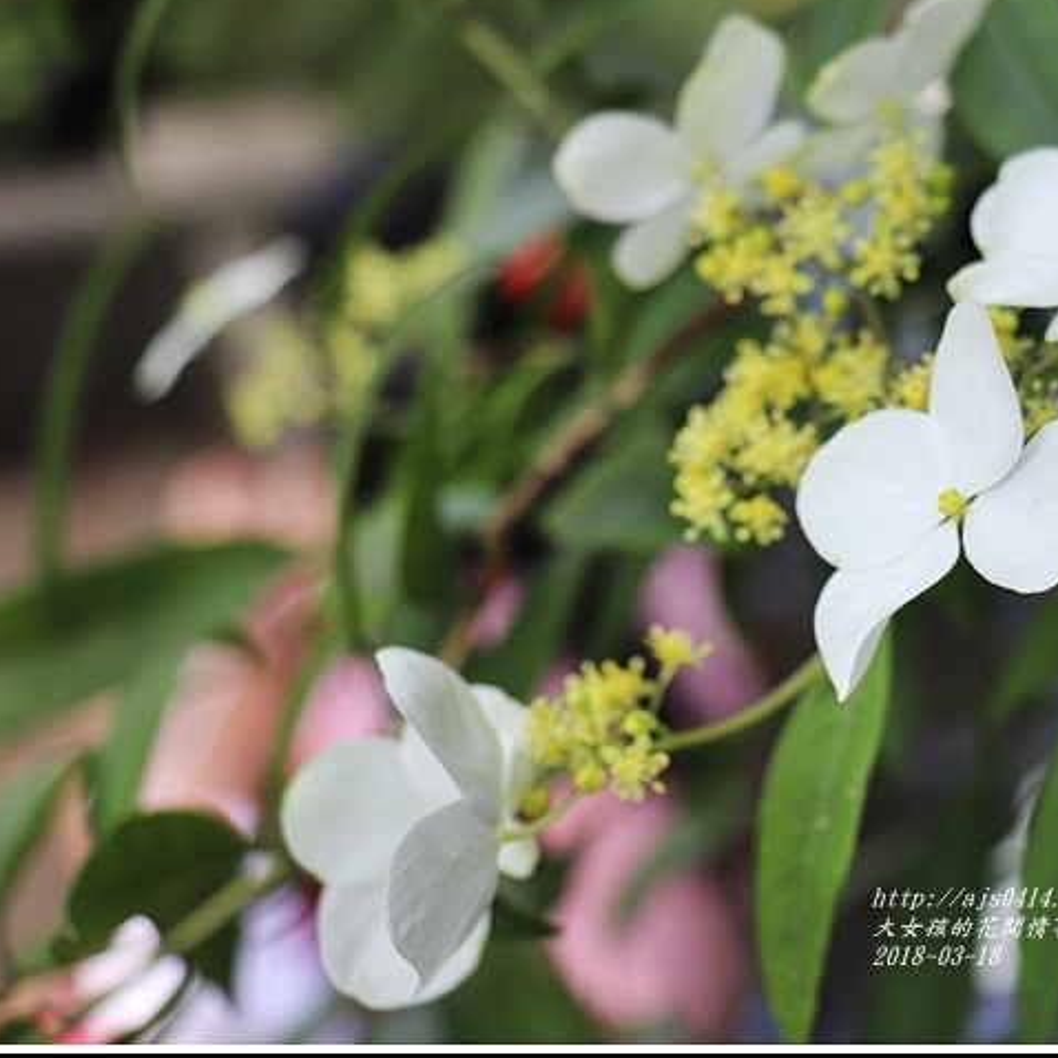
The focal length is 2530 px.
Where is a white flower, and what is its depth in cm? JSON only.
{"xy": [946, 496], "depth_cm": 24.0}
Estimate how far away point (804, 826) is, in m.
0.27
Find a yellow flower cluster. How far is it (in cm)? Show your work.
Location: (775, 423)
Edges: (680, 519), (866, 333)
Span in the image = sqrt((866 - 680)**2 + (519 - 333)**2) = 263 px
True span ~ 2.8 cm
Depth = focal length * true span / span in the image = 2530 * 2.8 / 263 = 26.9 cm
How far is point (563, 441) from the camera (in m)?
0.37
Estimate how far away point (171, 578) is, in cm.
39.6
